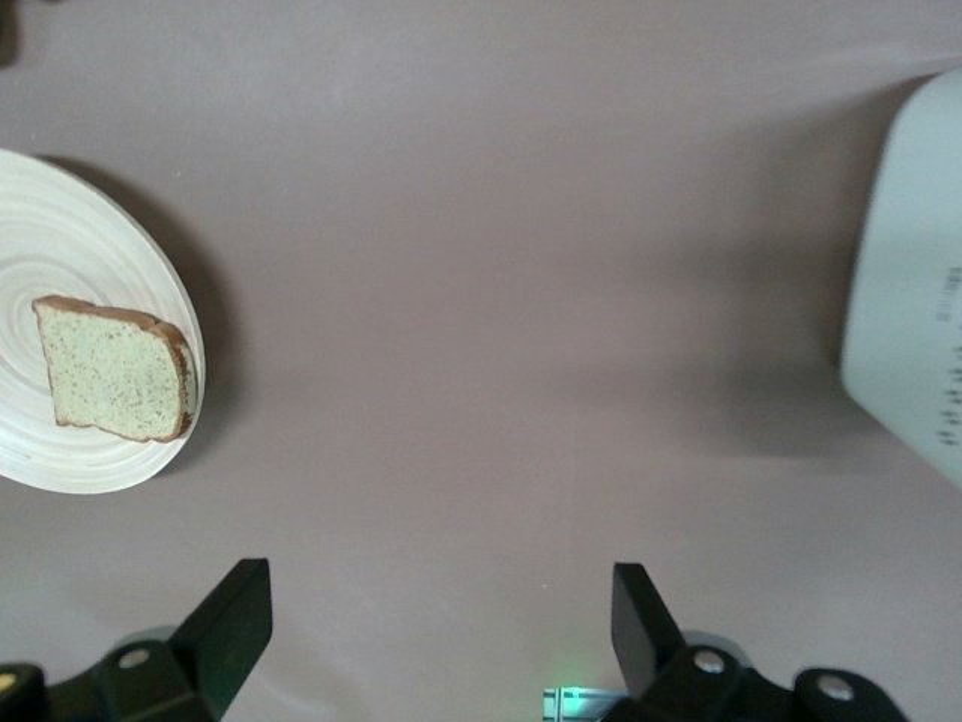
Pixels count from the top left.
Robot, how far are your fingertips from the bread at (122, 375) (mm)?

426mm.

